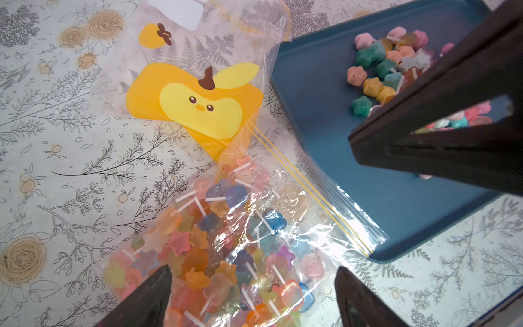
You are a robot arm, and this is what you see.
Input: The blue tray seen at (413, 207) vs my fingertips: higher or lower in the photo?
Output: The blue tray seen at (413, 207) is higher in the photo.
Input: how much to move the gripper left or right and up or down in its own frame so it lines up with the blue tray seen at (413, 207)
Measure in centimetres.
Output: In the tool frame, pointing the fingers straight at the blue tray seen at (413, 207) calls for a shift of 17.7 centimetres right and 4.0 centimetres down.
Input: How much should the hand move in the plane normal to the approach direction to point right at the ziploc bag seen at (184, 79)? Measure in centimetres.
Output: To center the ziploc bag seen at (184, 79) on the tool axis, the gripper moves 7.1 centimetres left and 8.0 centimetres up.
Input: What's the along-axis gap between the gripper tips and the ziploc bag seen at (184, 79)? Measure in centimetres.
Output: It's 14.0 centimetres.
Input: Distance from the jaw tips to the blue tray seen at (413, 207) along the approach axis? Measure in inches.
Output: Roughly 4.0 inches ahead of the tips.
